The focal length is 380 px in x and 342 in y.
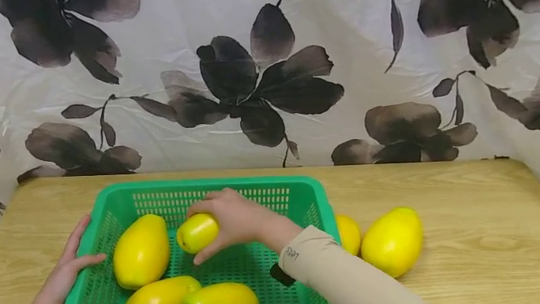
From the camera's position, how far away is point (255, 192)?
64.3cm

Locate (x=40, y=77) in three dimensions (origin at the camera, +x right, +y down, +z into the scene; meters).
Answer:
(-0.368, -0.134, 0.598)

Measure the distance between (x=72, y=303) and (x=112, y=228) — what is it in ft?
0.500

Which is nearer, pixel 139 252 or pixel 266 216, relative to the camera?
pixel 266 216

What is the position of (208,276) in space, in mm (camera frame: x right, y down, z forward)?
(-94, 212, 556)

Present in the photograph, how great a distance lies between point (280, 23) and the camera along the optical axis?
1.888 feet

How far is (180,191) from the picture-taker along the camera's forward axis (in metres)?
0.609

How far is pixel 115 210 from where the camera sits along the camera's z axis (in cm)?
56.4

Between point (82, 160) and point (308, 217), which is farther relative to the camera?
point (82, 160)

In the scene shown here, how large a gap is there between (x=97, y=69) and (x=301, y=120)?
350 mm

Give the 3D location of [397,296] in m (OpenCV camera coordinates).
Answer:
(0.113, 0.143, 0.340)

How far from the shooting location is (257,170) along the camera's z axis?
2.531 ft

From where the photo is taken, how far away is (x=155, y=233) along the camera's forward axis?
0.557 m

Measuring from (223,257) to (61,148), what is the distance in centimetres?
39.9

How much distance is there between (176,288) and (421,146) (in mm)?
540

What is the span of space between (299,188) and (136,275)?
0.282 m

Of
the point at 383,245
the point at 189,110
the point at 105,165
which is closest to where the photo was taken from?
the point at 383,245

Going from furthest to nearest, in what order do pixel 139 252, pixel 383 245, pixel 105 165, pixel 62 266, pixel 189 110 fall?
pixel 105 165 > pixel 189 110 > pixel 383 245 > pixel 139 252 > pixel 62 266

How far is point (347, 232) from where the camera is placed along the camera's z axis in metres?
0.576

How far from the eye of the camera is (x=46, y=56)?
579mm

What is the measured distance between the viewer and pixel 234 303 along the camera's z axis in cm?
46.1

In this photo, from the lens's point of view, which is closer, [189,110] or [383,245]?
[383,245]

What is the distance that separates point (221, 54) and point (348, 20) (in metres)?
0.185
